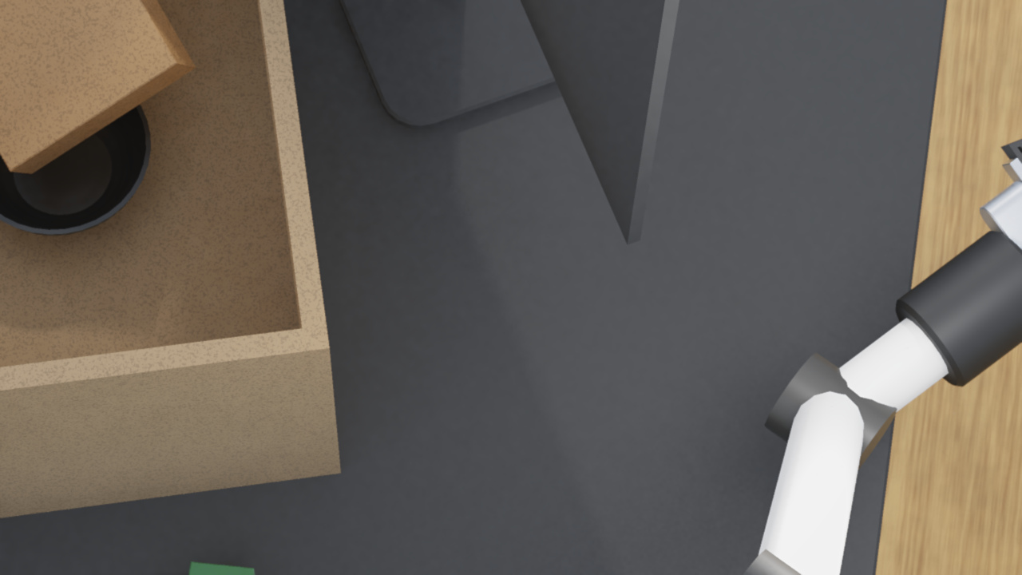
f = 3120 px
Prompt: Which of the spot at (21, 441) and the spot at (1019, 407) is the camera farther from?
Options: the spot at (1019, 407) | the spot at (21, 441)
Response: the spot at (1019, 407)

Prompt: Can you estimate how far the spot at (1019, 407) is from the spot at (231, 71)?
Options: 1.17 m | 2.29 m
Response: 1.17 m

Prompt: Report the point-to-point distance between the spot at (21, 441) and the spot at (624, 567).
Options: 3.70 m | 1.72 m | 0.37 m | 0.80 m
Response: 0.37 m

Prompt: Given 5.8 m, is the spot at (897, 426) nearer the camera than that?
Options: No | Yes
Response: Yes

Prompt: Depth of the spot at (180, 438) from the viewer?
Options: 1.79 m | 2.83 m
Response: 1.79 m

Prompt: Depth estimate for the spot at (231, 71), please.
Options: 3.31 m | 1.98 m | 0.71 m | 1.18 m
Response: 1.98 m

Prompt: Along the viewing direction, how far away is the spot at (408, 92)?
Options: 1.19 m | 0.72 m | 1.97 m | 3.27 m
Response: 1.97 m

